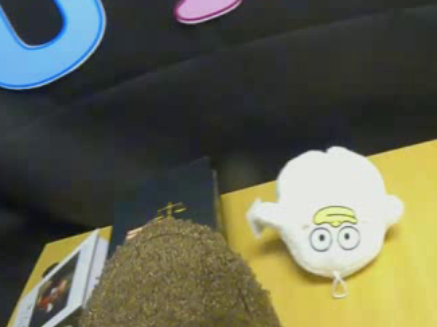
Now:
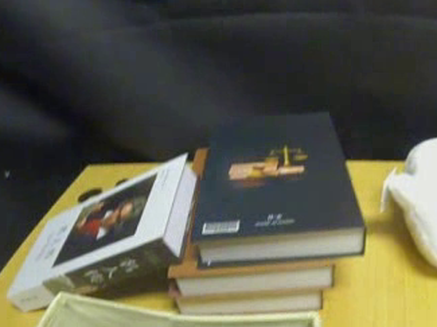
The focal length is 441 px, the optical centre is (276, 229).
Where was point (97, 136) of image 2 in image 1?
[46, 218]
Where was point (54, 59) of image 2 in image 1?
out of view
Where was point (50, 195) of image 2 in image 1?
[23, 276]
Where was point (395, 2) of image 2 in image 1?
[248, 28]
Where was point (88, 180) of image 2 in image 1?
[47, 257]
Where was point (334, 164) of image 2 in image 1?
[210, 207]
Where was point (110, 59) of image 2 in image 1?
[29, 150]
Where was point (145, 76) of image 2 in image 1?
[62, 156]
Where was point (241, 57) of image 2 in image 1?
[132, 120]
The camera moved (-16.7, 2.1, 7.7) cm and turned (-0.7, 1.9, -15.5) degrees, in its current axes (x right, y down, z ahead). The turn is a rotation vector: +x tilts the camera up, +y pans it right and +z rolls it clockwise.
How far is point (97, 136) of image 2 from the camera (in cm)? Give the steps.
Match in image 1: (46, 218)
Lens distortion: too large to triangulate
Depth ≈ 80.9 cm
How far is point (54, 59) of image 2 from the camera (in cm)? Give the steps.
Match in image 1: out of view, so can't triangulate
Depth ≈ 68.8 cm
